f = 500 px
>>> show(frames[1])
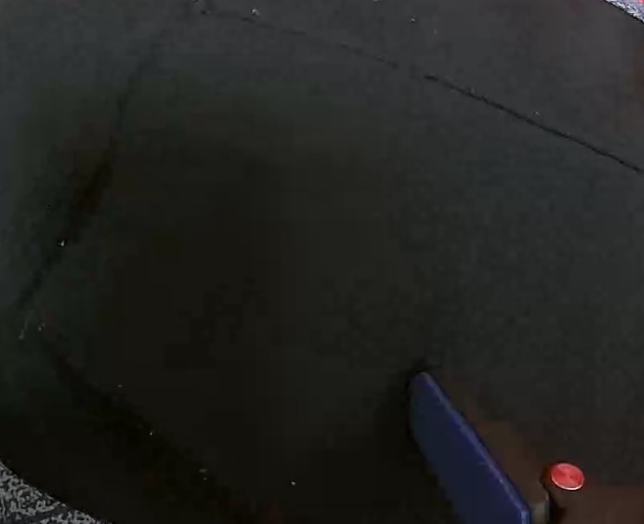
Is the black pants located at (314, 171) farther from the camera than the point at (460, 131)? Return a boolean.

false

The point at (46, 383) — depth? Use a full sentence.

As far as I can tell, the point at (46, 383) is 96 mm from the camera.

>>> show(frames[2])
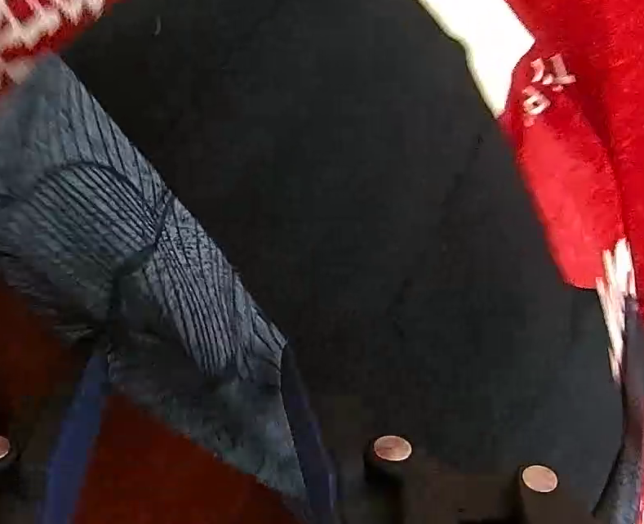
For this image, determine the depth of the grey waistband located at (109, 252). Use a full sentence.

The z-distance from the camera to the grey waistband located at (109, 252) is 111 mm.

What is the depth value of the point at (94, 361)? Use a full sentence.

From the lens, the point at (94, 361) is about 103 mm away.

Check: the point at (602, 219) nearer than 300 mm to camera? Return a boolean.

false

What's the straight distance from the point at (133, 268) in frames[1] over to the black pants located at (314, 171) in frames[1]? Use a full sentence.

The real-world distance between the point at (133, 268) in frames[1] and the black pants located at (314, 171) in frames[1] is approximately 53 mm.

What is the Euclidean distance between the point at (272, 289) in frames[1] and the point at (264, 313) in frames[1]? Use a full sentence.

Going straight from the point at (272, 289) in frames[1] to the point at (264, 313) in frames[1] covers 6 mm.

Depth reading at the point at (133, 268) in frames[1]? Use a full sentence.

Measured from the camera, the point at (133, 268) in frames[1] is 109 mm away.

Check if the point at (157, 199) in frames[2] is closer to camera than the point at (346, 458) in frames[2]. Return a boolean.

false

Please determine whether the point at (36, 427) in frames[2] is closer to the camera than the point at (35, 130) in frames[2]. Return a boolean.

true

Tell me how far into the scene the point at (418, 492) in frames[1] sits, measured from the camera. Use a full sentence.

The distance from the camera to the point at (418, 492) in frames[1] is 110 mm.

